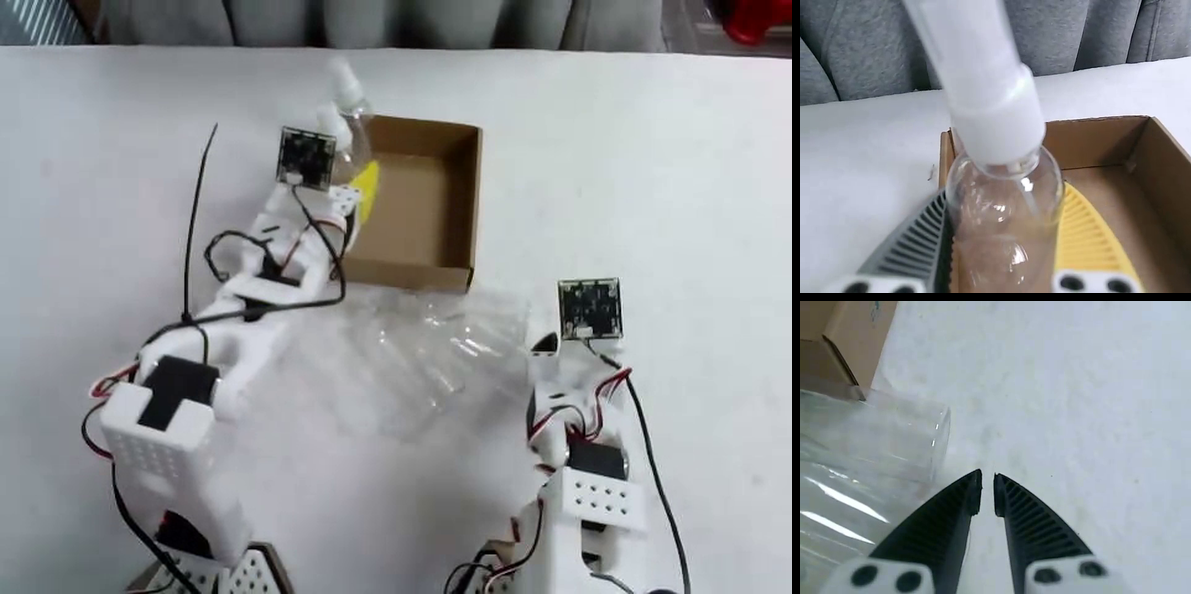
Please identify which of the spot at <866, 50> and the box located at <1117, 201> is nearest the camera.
The box located at <1117, 201> sits closer.
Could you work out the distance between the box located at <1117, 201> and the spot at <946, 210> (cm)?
17.1 cm or so.
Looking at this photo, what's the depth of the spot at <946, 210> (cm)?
10.7 cm.
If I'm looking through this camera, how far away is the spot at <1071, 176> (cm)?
Estimated at 24.8 cm.
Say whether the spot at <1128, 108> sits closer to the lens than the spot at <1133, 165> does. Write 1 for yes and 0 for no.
0
